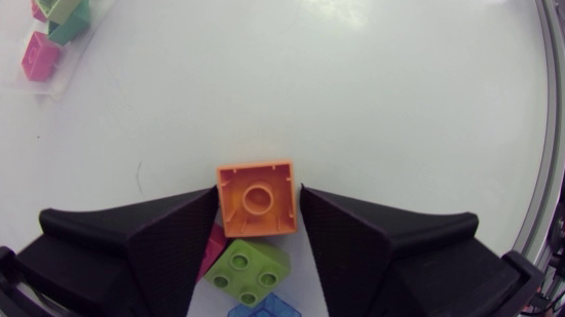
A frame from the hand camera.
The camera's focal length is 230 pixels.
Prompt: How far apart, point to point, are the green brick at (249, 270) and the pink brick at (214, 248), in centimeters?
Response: Estimated: 1.9 cm.

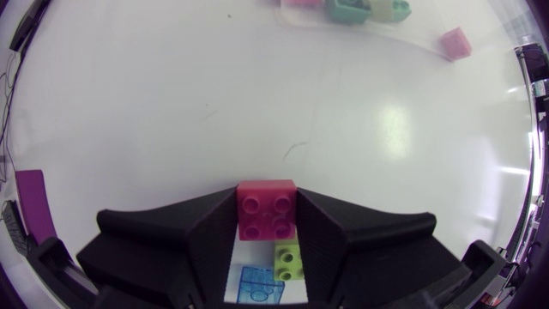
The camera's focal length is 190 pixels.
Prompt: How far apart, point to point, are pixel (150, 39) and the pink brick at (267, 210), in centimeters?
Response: Estimated: 16.9 cm.

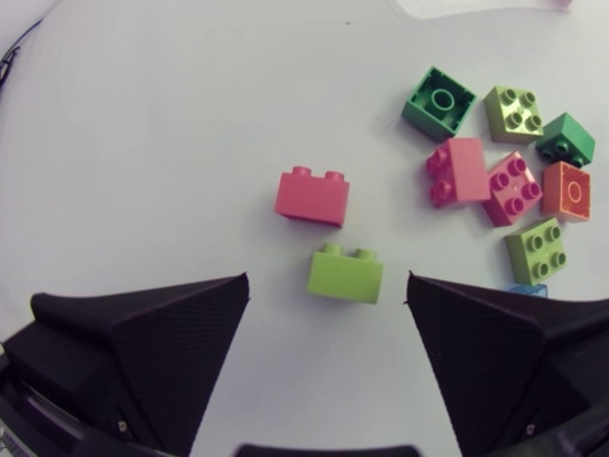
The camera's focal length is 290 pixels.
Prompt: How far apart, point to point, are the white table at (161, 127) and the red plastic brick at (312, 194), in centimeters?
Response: Estimated: 12.8 cm.

